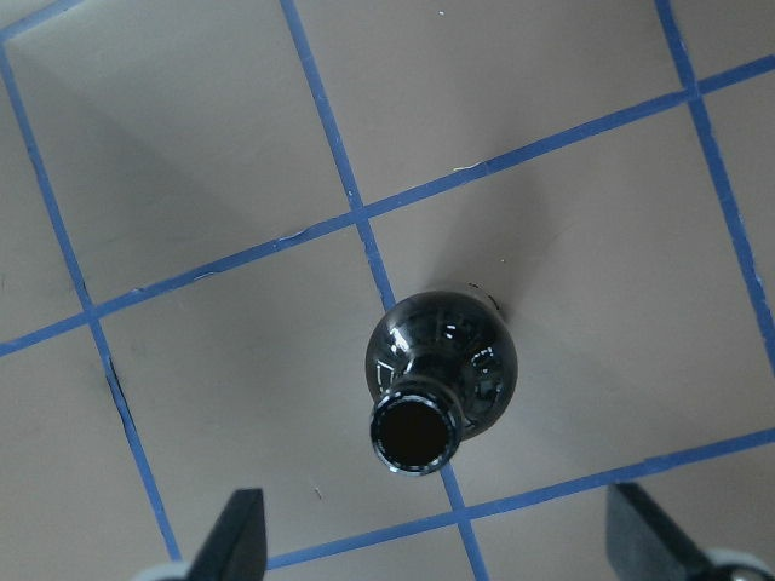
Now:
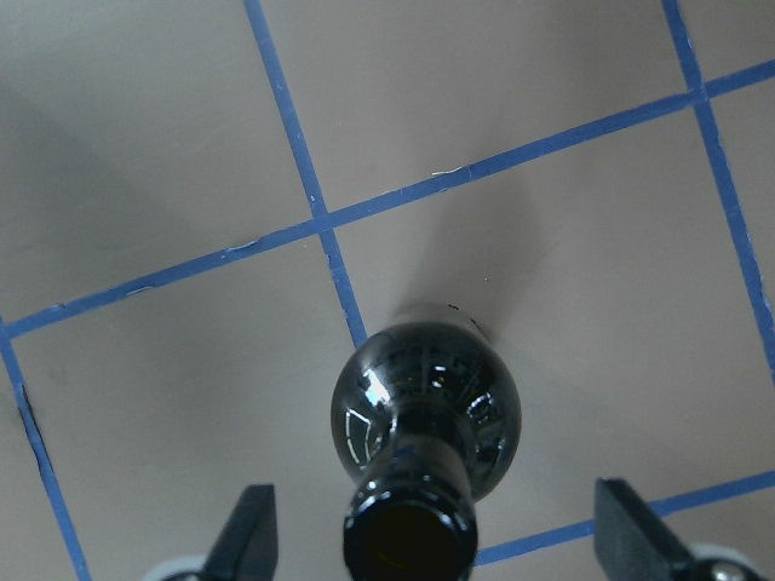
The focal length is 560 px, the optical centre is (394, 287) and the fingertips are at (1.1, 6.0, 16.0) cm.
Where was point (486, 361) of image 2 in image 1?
[490, 323]
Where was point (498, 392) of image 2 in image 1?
[498, 348]
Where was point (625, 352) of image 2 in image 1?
[628, 324]
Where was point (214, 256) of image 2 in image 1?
[267, 245]
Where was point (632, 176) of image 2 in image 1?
[633, 166]
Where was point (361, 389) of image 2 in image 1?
[387, 344]
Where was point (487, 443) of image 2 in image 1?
[487, 386]
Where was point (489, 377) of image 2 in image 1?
[492, 336]
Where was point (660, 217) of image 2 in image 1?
[659, 203]
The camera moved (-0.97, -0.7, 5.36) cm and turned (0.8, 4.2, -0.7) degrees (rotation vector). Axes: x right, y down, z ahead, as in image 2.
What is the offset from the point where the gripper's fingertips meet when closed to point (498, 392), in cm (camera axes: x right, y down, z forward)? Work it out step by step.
Match in image 1: (498, 348)
Lens distortion: small
Corrected for the turn = (498, 348) rotated by (-0.8, -4.2, 0.7) degrees = (455, 356)
Parallax in x = 455 − 498 = -43 px
Pixels from centre = 455 − 394 = 61 px
Depth = (focal length × move right − pixels from centre × move ahead) ÷ parallax = (560 × (-0.97) − 61 × 5.36) ÷ (-43) = (-543.2 − 326.96) ÷ (-43) = -870.16 ÷ (-43) = 20.2 cm
Right of the camera = (x − centre x) × depth ÷ focal length = (498 − 394) × 20.2 ÷ 560 = 3.8 cm
Down from the camera = (y − centre y) × depth ÷ focal length = (392 − 287) × 20.2 ÷ 560 = 3.8 cm
Offset = (right, down, depth) − fingertips = (3.8, 3.8, 20.2) − (1.1, 6.0, 16.0) = (2.7, -2.2, 4.2) cm
Is that point where the fingertips would close? no
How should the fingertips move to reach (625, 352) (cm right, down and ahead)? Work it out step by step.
Match in image 1: (628, 324)
Lens distortion: small
Corrected for the turn = (628, 324) rotated by (-0.8, -4.2, 0.7) degrees = (581, 333)
Parallax in x = 581 − 625 = -44 px
Pixels from centre = 581 − 394 = 187 px
Depth = (focal length × move right − pixels from centre × move ahead) ÷ parallax = (560 × (-0.97) − 187 × 5.36) ÷ (-44) = (-543.2 − 1002.32) ÷ (-44) = -1545.52 ÷ (-44) = 35.1 cm
Right of the camera = (x − centre x) × depth ÷ focal length = (625 − 394) × 35.1 ÷ 560 = 14.5 cm
Down from the camera = (y − centre y) × depth ÷ focal length = (352 − 287) × 35.1 ÷ 560 = 4.1 cm
Offset = (right, down, depth) − fingertips = (14.5, 4.1, 35.1) − (1.1, 6.0, 16.0) = (13.4, -1.9, 19.1) cm
Is that point where the fingertips would close? no
